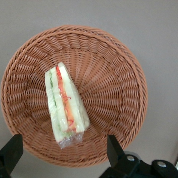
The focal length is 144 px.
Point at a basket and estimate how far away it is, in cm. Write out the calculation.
Position in the image: (116, 74)
Edge pixels: (25, 43), (123, 148)
Apparent span = √((123 − 25)² + (148 − 43)²) = 144 px
Physical span ≈ 28.3 cm
Distance from the camera = focal length × physical span / apparent span = 144 × 28.3 / 144 = 28.3 cm
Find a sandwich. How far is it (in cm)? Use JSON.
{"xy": [65, 105], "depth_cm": 23.8}
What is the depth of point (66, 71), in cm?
27.5
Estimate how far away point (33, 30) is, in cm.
31.1
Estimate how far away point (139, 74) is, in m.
0.266
